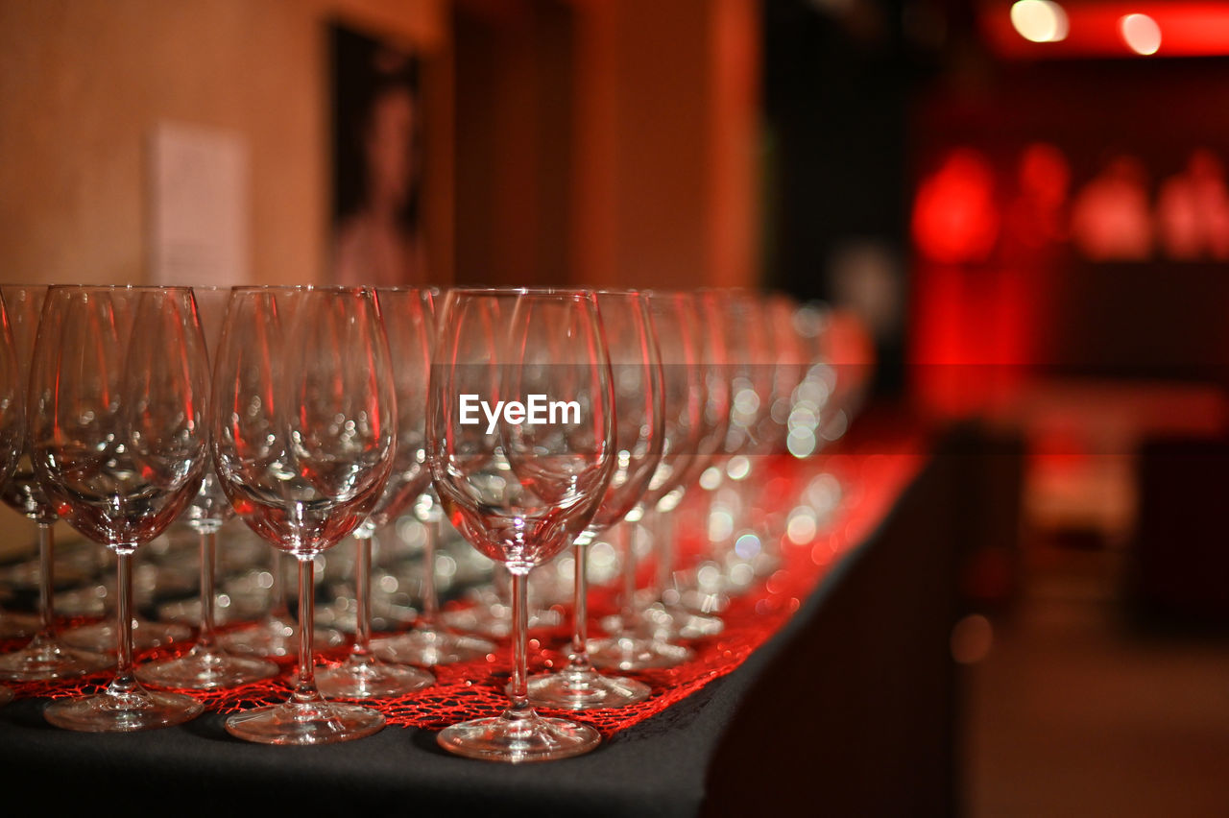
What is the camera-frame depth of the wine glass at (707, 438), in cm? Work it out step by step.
Opposite edges: (687, 292), (692, 637)
Actual span parallel to the image plane ≈ 30.7 cm
Span in the image = sqrt((692 - 687)^2 + (637 - 292)^2) = 345 px
Focal length ≈ 1320 px
Depth = focal length * actual span / span in the image = 1320 * 30.7 / 345 = 117.5 cm
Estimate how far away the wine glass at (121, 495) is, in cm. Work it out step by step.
Opposite edges: (118, 287), (118, 731)
Actual span parallel to the image plane ≈ 27.1 cm
Span in the image = 731 - 287 = 444 px
Depth = focal length * actual span / span in the image = 1320 * 27.1 / 444 = 80.6 cm
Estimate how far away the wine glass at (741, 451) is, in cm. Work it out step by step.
Opposite edges: (745, 293), (725, 605)
Actual span parallel to the image plane ≈ 34.6 cm
Span in the image = sqrt((745 - 725)^2 + (605 - 293)^2) = 313 px
Depth = focal length * actual span / span in the image = 1320 * 34.6 / 313 = 145.9 cm
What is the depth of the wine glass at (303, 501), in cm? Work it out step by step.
Opposite edges: (303, 288), (303, 746)
Actual span parallel to the image plane ≈ 26.9 cm
Span in the image = 746 - 288 = 458 px
Depth = focal length * actual span / span in the image = 1320 * 26.9 / 458 = 77.5 cm
